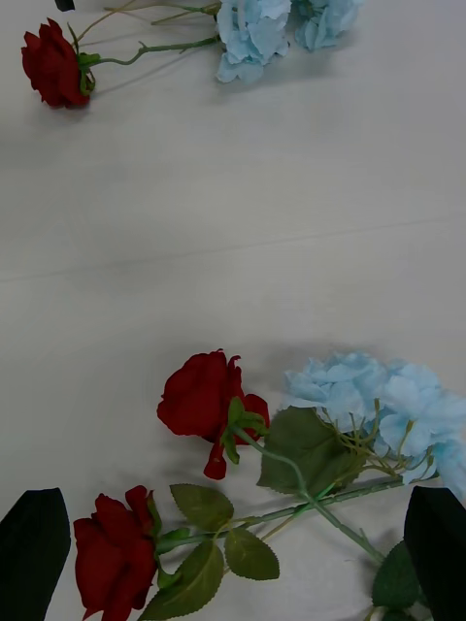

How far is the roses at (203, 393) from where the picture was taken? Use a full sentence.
The z-distance from the camera to the roses at (203, 393) is 30.4 centimeters.

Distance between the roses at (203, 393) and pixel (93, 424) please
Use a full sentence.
The distance from the roses at (203, 393) to pixel (93, 424) is 13.2 centimeters.

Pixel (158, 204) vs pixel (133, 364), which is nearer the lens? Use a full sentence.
Comparing how far pixel (158, 204) and pixel (133, 364) are from the camera, the nearer is pixel (133, 364).

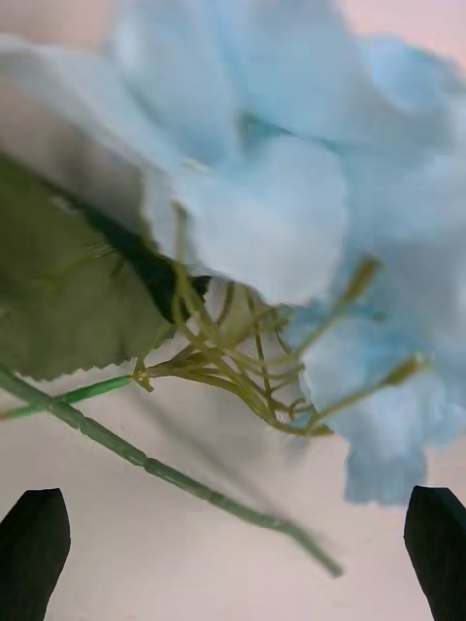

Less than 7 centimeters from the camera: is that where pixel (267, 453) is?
no

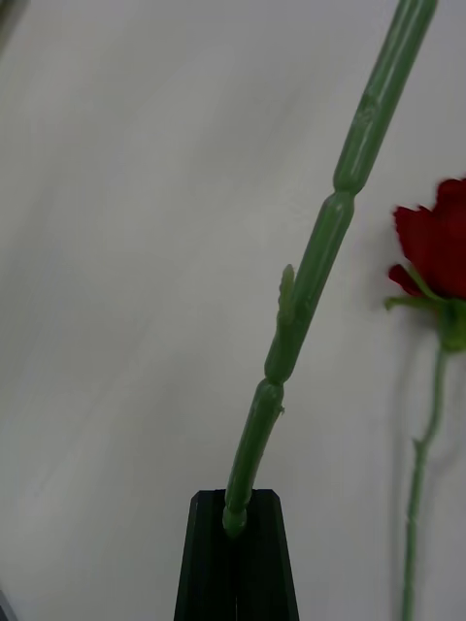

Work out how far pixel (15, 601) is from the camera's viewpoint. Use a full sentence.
The z-distance from the camera to pixel (15, 601) is 31.4 centimeters.

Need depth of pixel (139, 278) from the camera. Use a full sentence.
The camera is separated from pixel (139, 278) by 32.4 centimeters.

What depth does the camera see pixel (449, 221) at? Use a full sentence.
The camera is separated from pixel (449, 221) by 20.1 centimeters.

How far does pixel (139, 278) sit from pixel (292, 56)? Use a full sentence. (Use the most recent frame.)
The vector from pixel (292, 56) to pixel (139, 278) has a length of 22.0 centimeters.

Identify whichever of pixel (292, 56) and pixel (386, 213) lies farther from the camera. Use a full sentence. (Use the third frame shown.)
Of pixel (292, 56) and pixel (386, 213), the one sitting further away is pixel (292, 56).

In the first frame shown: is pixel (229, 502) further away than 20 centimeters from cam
yes

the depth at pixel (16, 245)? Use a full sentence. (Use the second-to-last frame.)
The camera is separated from pixel (16, 245) by 12.2 centimeters.

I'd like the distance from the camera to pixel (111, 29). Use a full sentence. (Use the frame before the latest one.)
In camera coordinates, pixel (111, 29) has a depth of 11.0 centimeters.

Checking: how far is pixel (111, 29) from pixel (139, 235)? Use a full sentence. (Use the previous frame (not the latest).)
The vector from pixel (111, 29) to pixel (139, 235) has a length of 6.0 centimeters.

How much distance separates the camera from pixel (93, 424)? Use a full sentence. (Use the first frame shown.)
Along the camera's viewing axis, pixel (93, 424) is 36.4 centimeters out.

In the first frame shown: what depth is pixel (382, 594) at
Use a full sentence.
Judging by eye, pixel (382, 594) is 28.9 centimeters from the camera.

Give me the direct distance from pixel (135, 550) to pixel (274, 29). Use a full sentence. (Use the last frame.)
Measured in 3D, the distance from pixel (135, 550) to pixel (274, 29) is 43.0 centimeters.

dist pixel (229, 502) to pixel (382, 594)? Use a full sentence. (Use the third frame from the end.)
The real-world distance between pixel (229, 502) and pixel (382, 594) is approximately 13.3 centimeters.

